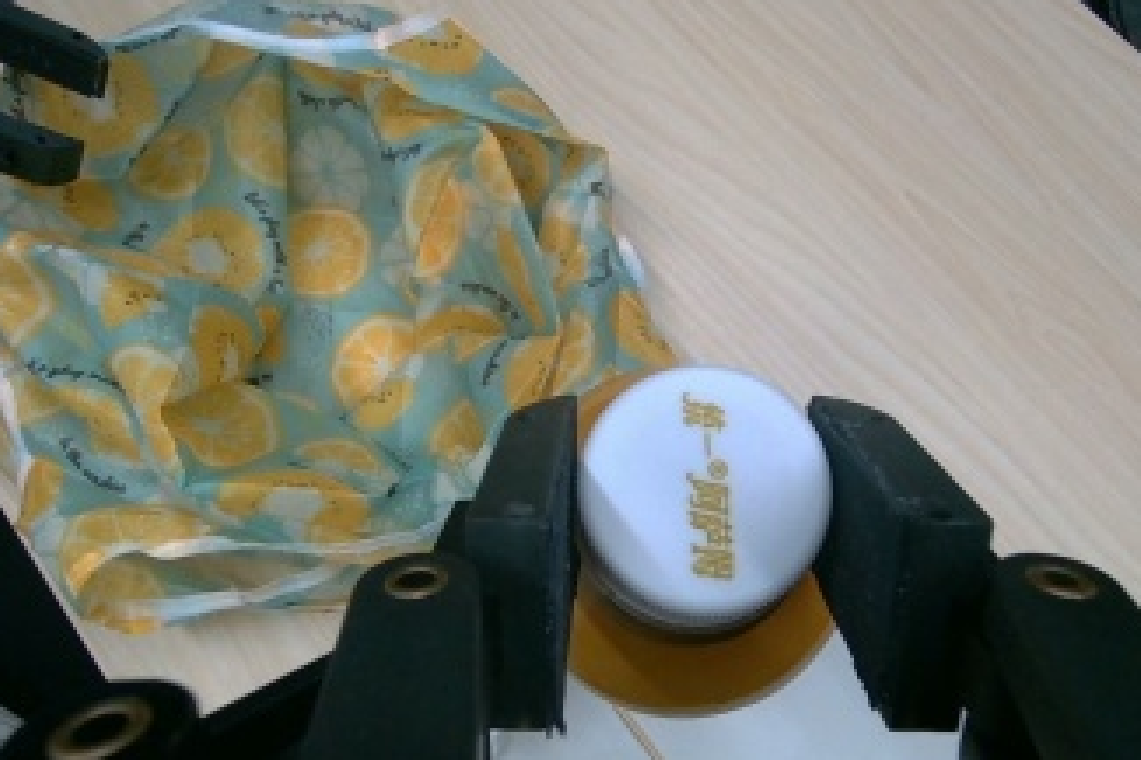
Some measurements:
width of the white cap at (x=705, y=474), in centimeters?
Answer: 3.0 cm
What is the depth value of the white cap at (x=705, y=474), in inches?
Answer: 3.6 in
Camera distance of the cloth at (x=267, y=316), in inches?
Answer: 12.7 in
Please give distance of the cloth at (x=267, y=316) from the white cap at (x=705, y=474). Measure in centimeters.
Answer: 28.7 cm
